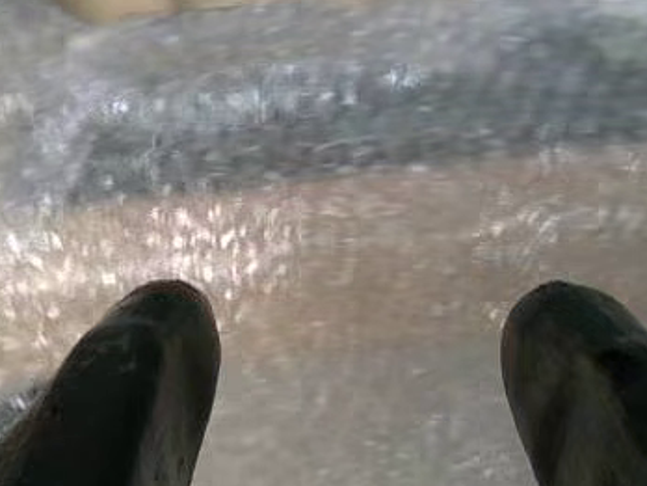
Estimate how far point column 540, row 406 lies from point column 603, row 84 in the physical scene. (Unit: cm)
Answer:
About 15.6 cm, straight-line.
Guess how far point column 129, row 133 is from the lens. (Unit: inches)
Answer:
9.1 in or so.
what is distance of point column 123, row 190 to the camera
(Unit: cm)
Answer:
Around 21.4 cm.
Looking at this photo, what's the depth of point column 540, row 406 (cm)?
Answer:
About 9.2 cm.
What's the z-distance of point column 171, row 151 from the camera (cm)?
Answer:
Roughly 22.2 cm from the viewpoint.
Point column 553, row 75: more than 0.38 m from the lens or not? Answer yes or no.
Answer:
no
